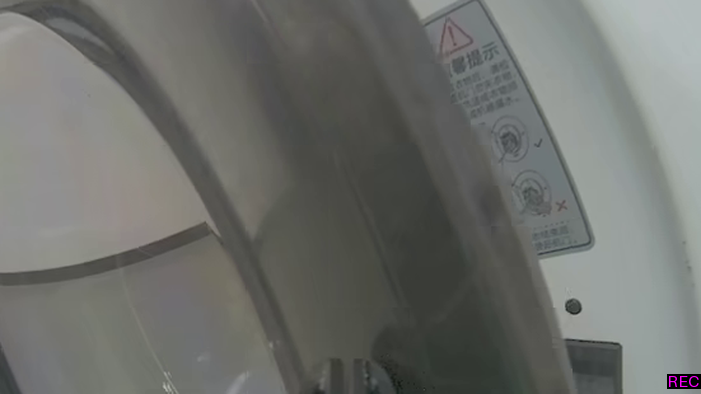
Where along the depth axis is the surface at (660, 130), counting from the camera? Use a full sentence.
The camera's distance to the surface at (660, 130) comes out to 18.9 centimeters.

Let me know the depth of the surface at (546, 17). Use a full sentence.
In this image, the depth of the surface at (546, 17) is roughly 19.9 centimeters.

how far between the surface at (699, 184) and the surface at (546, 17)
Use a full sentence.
The distance of the surface at (699, 184) from the surface at (546, 17) is about 6.5 centimeters.

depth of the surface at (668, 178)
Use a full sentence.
The estimated depth of the surface at (668, 178) from the camera is 18.5 centimeters.

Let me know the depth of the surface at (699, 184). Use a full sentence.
The estimated depth of the surface at (699, 184) from the camera is 18.2 centimeters.

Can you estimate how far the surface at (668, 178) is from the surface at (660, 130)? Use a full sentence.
The straight-line distance between the surface at (660, 130) and the surface at (668, 178) is 1.4 centimeters.

